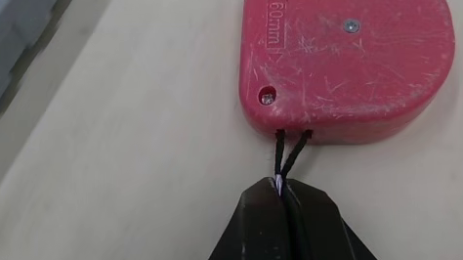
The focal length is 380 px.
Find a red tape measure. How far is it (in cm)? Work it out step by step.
Location: (346, 41)
Opposite edges: (241, 48), (454, 45)
Size in the image = √((454 − 241)² + (48 − 45)²) = 213 px
True size ≈ 5.6 cm
Depth = focal length × true size ÷ size in the image = 380 × 5.6 ÷ 213 = 10.0 cm
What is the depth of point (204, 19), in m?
0.127
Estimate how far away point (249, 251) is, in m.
0.066
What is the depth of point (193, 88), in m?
0.117
